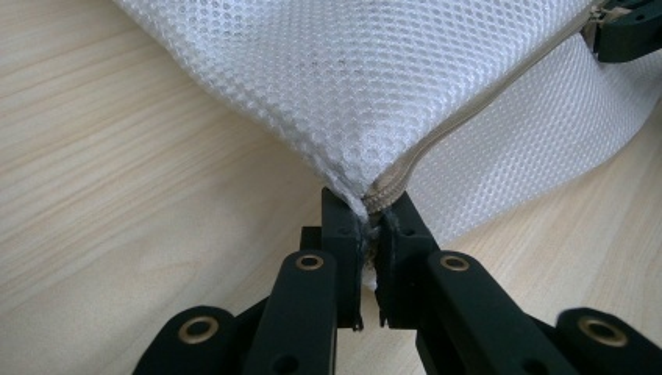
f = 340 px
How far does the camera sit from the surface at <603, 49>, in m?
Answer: 0.156
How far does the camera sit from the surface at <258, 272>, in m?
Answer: 0.138
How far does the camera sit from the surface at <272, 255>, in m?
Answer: 0.142
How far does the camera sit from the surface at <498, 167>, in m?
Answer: 0.154
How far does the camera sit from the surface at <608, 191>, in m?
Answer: 0.192
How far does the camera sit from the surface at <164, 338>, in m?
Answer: 0.055
